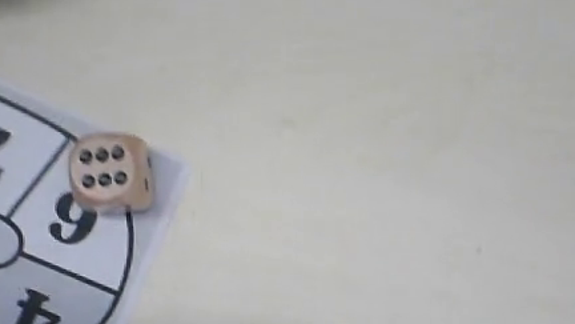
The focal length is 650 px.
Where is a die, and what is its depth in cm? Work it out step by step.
Location: (109, 163)
Endpoints: (69, 172), (152, 172)
Size in pixels = 152 - 69 = 83 px
Actual size ≈ 3.3 cm
Distance from the camera = focal length · actual size / size in pixels = 650 · 3.3 / 83 = 25.8 cm
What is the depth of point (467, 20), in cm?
29.4
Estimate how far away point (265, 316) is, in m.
0.29
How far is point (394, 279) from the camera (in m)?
0.29
